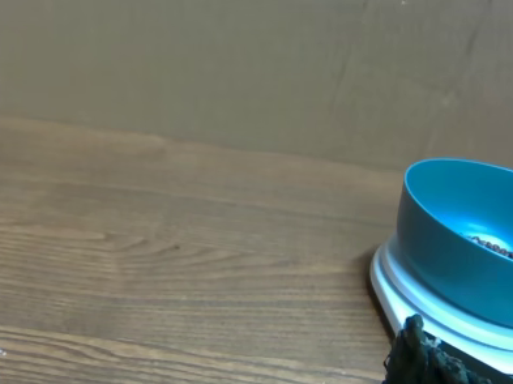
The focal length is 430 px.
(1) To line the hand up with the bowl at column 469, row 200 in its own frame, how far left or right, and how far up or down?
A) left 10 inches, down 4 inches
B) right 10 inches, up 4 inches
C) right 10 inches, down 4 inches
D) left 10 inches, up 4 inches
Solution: C
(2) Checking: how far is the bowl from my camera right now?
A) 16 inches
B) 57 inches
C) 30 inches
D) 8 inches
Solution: A
